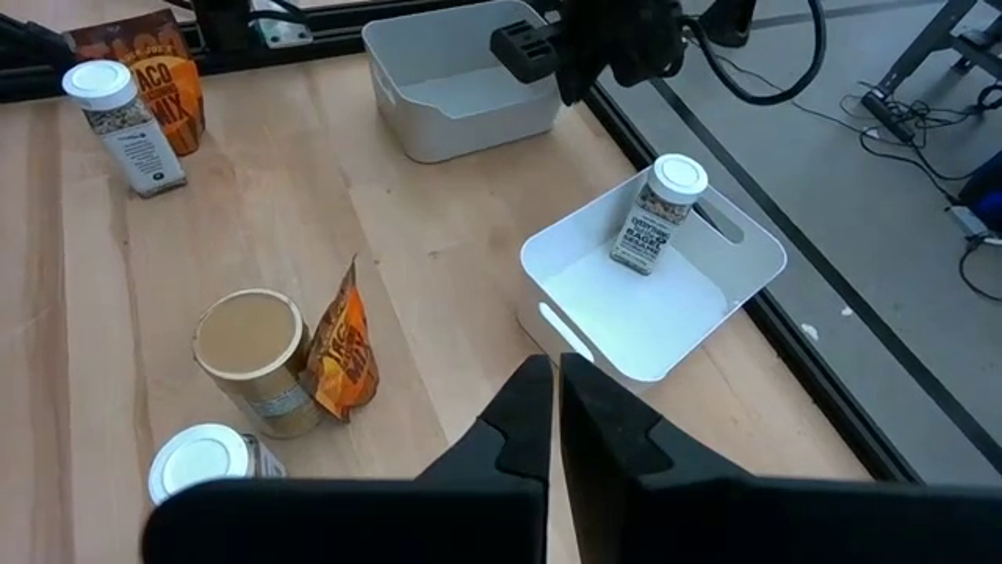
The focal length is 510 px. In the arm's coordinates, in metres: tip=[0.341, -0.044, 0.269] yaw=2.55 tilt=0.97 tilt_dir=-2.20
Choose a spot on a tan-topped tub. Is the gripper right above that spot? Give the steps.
Tan-topped tub: pixel (251, 348)
Spot straight below the gripper: (492, 550)
Gap right in the picture ≈ -0.141 m
Gap up in the picture ≈ 0.083 m
Picture right, in the arm's axes = (cos(yaw), sin(yaw)) = (cos(2.55), sin(2.55)) = (-0.830, 0.558)
Picture up, in the arm's axes = (-sin(yaw), cos(yaw)) = (-0.558, -0.830)
Move = gap right × picture right + gap up × picture up = -0.141 × (-0.830, 0.558) + 0.083 × (-0.558, -0.830) = (0.071, -0.148) m
Goal = tip + move = (0.341, -0.044) + (0.071, -0.148) = (0.412, -0.192) m
Distance to move = √(0.071² + (-0.148)²) = 0.164 m
Lined up (within 0.02 m)? 0.164 ≥ 0.02, so no
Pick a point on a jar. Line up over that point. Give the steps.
Jar: pixel (199, 464)
Spot straight below the gripper: (492, 550)
Gap right in the picture ≈ -0.150 m
Gap up in the picture ≈ 0.021 m
Picture right, in the arm's axes = (cos(yaw), sin(yaw)) = (cos(2.55), sin(2.55)) = (-0.830, 0.558)
Picture up, in the arm's axes = (-sin(yaw), cos(yaw)) = (-0.558, -0.830)
Move = gap right × picture right + gap up × picture up = -0.150 × (-0.830, 0.558) + 0.021 × (-0.558, -0.830) = (0.113, -0.101) m
Goal = tip + move = (0.341, -0.044) + (0.113, -0.101) = (0.454, -0.145) m
Distance to move = √(0.113² + (-0.101)²) = 0.152 m
Lined up before the move (within 0.02 m)? 0.152 ≥ 0.02, so no
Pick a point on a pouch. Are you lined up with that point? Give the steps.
Pouch: pixel (340, 348)
Spot straight below the gripper: (492, 550)
Gap right in the picture ≈ -0.102 m
Gap up in the picture ≈ 0.104 m
Picture right, in the arm's axes = (cos(yaw), sin(yaw)) = (cos(2.55), sin(2.55)) = (-0.830, 0.558)
Picture up, in the arm's axes = (-sin(yaw), cos(yaw)) = (-0.558, -0.830)
Move = gap right × picture right + gap up × picture up = -0.102 × (-0.830, 0.558) + 0.104 × (-0.558, -0.830) = (0.027, -0.143) m
Goal = tip + move = (0.341, -0.044) + (0.027, -0.143) = (0.368, -0.187) m
Distance to move = √(0.027² + (-0.143)²) = 0.146 m
Lined up (within 0.02 m)? 0.146 ≥ 0.02, so no
